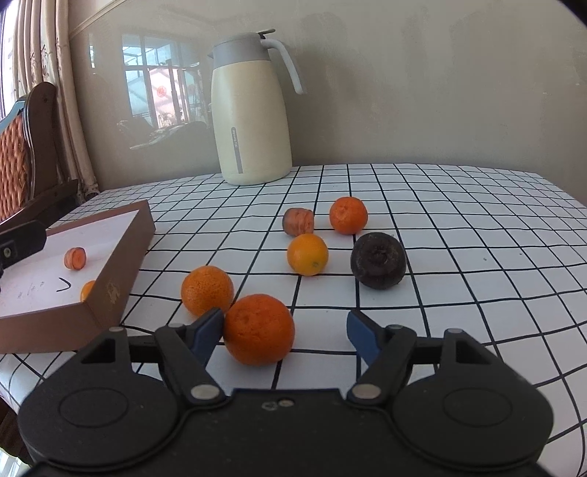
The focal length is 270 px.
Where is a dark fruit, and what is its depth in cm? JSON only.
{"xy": [378, 257], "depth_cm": 19.2}
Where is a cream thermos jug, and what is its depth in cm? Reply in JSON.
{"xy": [249, 120], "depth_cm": 40.5}
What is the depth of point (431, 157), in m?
0.49
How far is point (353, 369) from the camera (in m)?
0.14
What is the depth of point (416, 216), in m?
0.30
